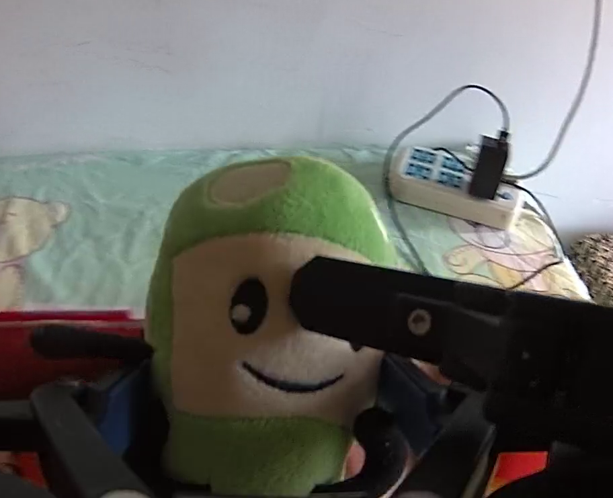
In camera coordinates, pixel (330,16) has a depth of 58.2cm.
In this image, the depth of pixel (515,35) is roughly 61.7cm.
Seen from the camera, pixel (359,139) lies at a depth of 70.5cm.
